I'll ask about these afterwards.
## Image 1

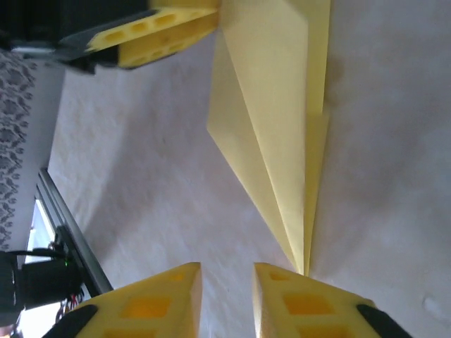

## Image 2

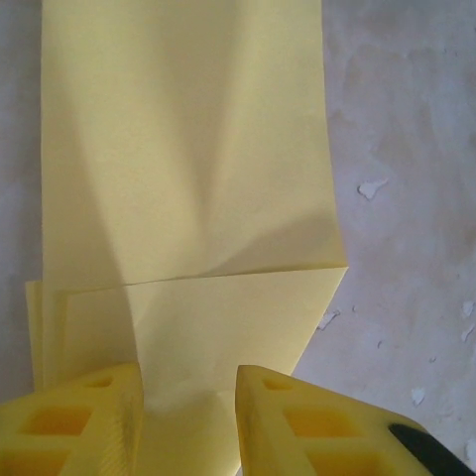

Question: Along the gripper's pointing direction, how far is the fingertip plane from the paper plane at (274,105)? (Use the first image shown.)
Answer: About 10.5 centimeters.

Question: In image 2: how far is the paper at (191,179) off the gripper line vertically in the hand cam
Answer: About 4.1 centimeters up.

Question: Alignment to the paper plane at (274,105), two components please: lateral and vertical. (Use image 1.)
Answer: The move is 3.0 centimeters right and 3.4 centimeters up.

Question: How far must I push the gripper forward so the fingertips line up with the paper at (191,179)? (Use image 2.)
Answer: Close to 3.3 centimeters.

